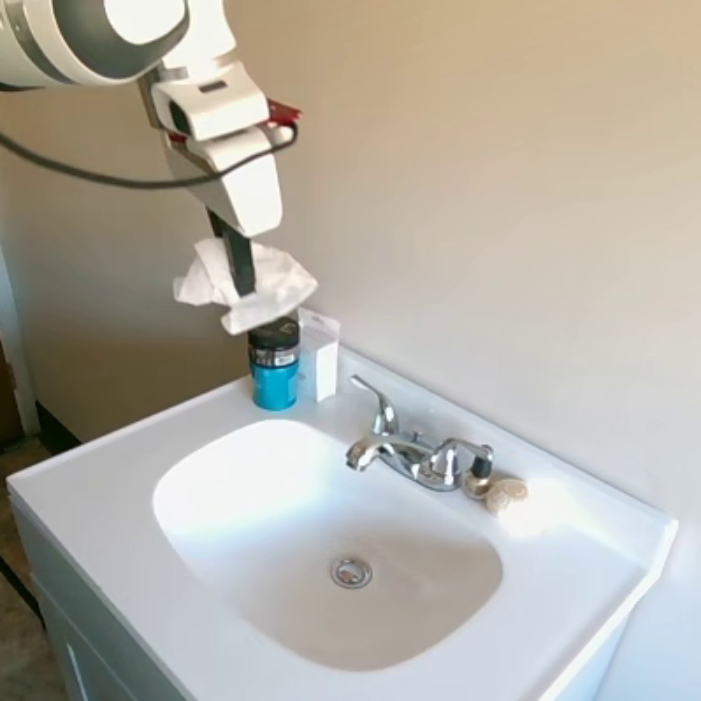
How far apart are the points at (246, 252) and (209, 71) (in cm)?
16.1
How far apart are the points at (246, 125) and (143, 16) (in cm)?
9.9
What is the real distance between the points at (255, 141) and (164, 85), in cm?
8.3
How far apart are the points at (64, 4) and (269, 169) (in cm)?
17.0
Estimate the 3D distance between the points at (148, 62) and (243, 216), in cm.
12.2
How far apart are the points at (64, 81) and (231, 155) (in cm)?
12.2
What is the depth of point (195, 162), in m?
0.59
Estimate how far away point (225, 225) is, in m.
0.61
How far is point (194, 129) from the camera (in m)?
0.50
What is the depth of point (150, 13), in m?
0.44
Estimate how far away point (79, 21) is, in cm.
41.7
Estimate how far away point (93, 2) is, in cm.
41.4
